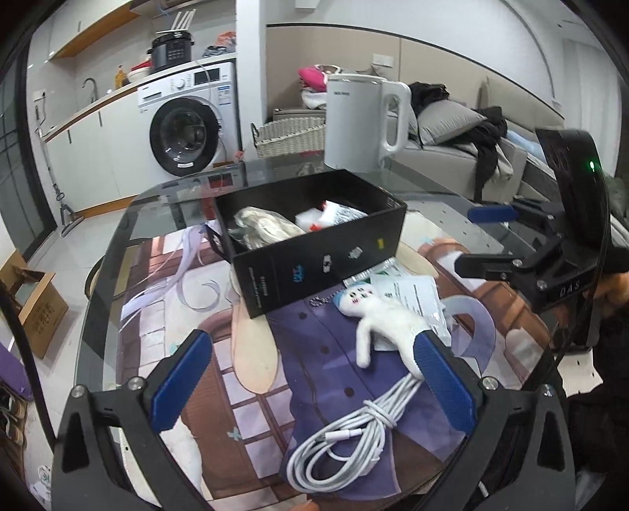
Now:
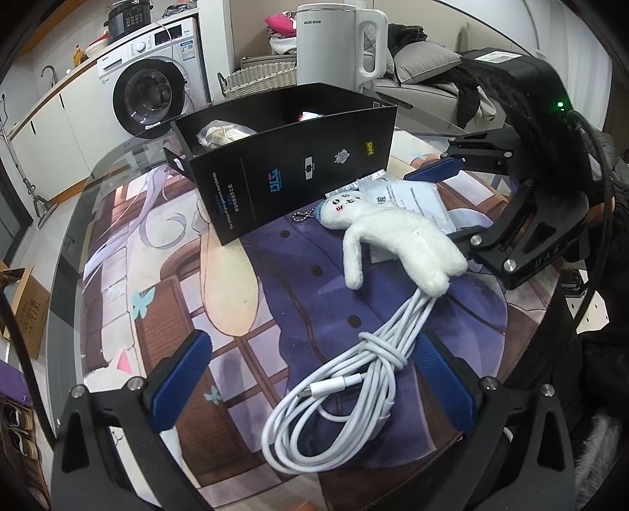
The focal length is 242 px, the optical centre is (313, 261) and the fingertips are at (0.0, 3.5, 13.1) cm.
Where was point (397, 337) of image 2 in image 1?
[390, 406]
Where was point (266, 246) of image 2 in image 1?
[287, 325]
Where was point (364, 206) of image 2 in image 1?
[375, 302]
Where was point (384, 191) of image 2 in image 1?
[391, 287]
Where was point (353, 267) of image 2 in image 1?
[363, 351]
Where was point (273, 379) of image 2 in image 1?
[283, 428]
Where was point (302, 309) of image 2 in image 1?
[310, 378]
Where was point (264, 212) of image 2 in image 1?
[287, 296]
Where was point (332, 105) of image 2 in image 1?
[352, 191]
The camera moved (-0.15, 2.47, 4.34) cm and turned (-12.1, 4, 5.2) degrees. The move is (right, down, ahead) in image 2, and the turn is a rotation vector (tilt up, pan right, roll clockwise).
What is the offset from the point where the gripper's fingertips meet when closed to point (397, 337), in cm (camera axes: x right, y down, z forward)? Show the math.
In image 1: (390, 406)
Lens distortion: too large to triangulate
Depth by eye ≈ 10.9 cm
Right of the camera ≈ 4.1 cm
Down from the camera ≈ 3.7 cm
From the fingertips = (right, down, depth) - fingertips = (4.1, 3.7, 10.9) - (0.0, 3.5, 13.1) = (4.1, 0.2, -2.2) cm
Between the fingers? maybe
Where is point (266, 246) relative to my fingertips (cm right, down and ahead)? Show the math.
In image 1: (287, 325)
Lens distortion: too large to triangulate
Depth by eye ≈ 17.0 cm
Right of the camera = (x - centre x) * depth / focal length = (266 - 313) * 17.0 / 242 = -3.3 cm
Down from the camera = (y - centre y) * depth / focal length = (246 - 261) * 17.0 / 242 = -1.1 cm
From the fingertips = (right, down, depth) - fingertips = (-3.3, -1.1, 17.0) - (0.0, 3.5, 13.1) = (-3.3, -4.6, 3.9) cm
Between the fingers? no
